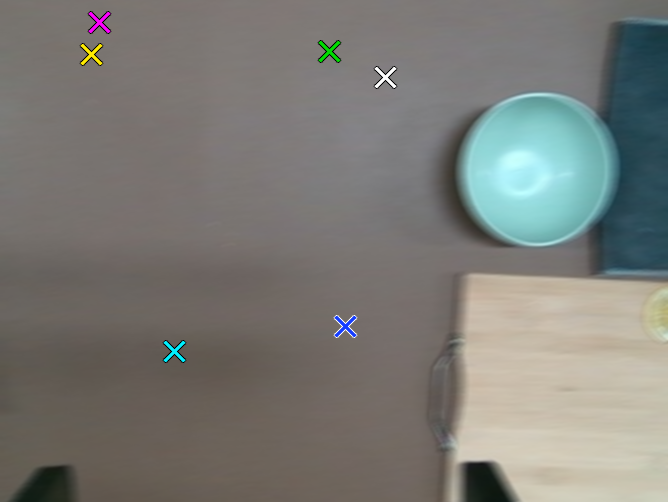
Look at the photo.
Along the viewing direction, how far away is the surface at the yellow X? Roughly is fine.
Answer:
604 mm.
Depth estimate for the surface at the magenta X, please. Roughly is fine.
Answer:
601 mm.
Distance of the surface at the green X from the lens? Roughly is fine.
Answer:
609 mm.
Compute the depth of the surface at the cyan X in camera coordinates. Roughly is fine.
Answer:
634 mm.
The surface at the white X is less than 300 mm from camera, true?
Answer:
No.
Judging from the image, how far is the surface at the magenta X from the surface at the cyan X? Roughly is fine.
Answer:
320 mm.
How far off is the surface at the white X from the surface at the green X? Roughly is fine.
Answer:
57 mm.
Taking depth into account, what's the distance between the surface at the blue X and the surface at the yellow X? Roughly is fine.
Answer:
352 mm.
